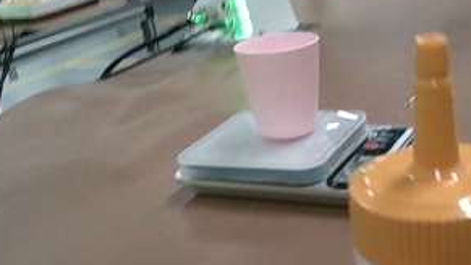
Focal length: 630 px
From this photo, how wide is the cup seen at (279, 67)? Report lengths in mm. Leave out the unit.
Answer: 63
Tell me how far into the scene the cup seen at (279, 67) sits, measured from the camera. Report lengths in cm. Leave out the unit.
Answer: 52.9
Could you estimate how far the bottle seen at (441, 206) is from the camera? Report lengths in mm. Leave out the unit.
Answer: 164
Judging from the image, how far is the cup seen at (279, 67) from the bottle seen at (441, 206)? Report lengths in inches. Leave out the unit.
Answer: 15.3
